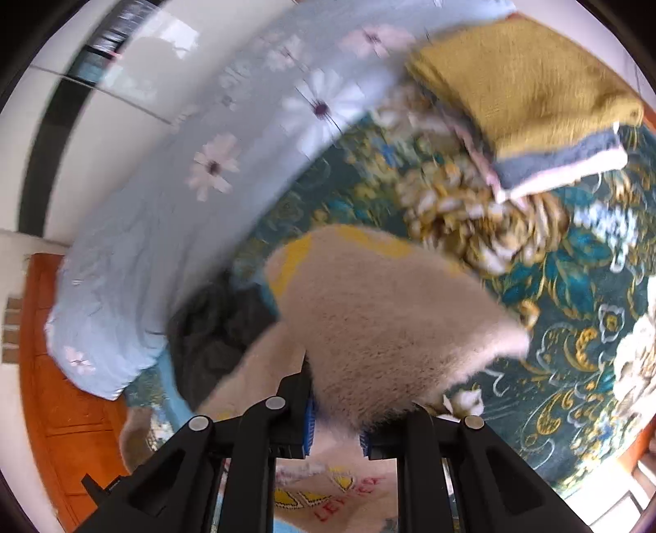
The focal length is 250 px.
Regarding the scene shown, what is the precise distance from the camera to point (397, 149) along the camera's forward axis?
326mm

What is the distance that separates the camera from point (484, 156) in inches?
10.06

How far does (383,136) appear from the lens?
1.107 feet

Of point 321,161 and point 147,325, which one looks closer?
point 321,161

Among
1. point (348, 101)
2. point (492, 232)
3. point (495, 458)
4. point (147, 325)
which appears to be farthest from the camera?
point (147, 325)

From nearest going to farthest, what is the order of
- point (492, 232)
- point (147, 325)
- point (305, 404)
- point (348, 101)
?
point (305, 404)
point (492, 232)
point (348, 101)
point (147, 325)

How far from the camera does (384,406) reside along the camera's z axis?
7.2 cm

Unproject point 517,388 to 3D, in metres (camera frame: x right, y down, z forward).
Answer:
(0.234, 0.131, 0.229)

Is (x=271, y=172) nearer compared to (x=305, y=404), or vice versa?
(x=305, y=404)

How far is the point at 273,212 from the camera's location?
1.398ft

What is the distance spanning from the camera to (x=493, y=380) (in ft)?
0.79

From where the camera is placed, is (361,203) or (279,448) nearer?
(279,448)

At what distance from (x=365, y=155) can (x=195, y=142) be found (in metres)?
0.50

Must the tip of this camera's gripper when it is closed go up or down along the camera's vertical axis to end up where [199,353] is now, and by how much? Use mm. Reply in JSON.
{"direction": "down", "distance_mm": 89}

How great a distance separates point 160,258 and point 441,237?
1.990ft

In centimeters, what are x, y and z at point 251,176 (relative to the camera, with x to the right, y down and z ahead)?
(-14.7, -19.9, 41.6)

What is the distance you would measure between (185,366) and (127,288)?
15.45 inches

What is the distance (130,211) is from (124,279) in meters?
0.29

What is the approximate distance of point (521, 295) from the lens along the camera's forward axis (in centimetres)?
23.8

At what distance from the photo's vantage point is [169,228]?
0.51m

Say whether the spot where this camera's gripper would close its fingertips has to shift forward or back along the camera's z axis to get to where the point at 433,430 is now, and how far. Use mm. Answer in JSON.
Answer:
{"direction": "back", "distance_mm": 68}

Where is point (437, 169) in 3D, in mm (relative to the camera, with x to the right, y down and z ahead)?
(146, -156, 295)

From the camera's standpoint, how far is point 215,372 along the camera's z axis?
0.38m

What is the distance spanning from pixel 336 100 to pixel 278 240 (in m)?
0.27

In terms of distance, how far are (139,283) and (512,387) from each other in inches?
33.14

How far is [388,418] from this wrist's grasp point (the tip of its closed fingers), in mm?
62

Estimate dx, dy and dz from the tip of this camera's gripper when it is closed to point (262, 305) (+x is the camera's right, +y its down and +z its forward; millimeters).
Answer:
(-110, -2, 259)
